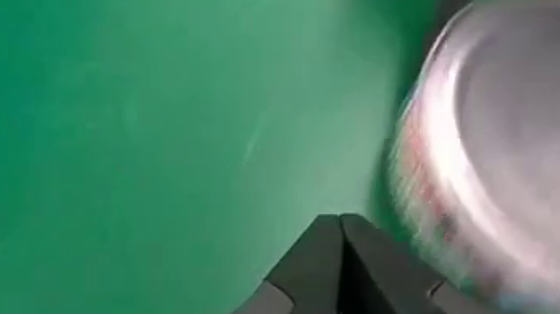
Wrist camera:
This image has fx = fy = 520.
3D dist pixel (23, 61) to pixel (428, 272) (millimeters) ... 140
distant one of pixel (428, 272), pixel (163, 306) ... pixel (163, 306)
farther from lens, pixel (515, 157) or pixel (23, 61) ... pixel (23, 61)
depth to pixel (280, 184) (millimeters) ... 147
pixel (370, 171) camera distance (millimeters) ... 149
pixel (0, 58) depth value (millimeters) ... 162
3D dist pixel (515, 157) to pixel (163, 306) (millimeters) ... 90
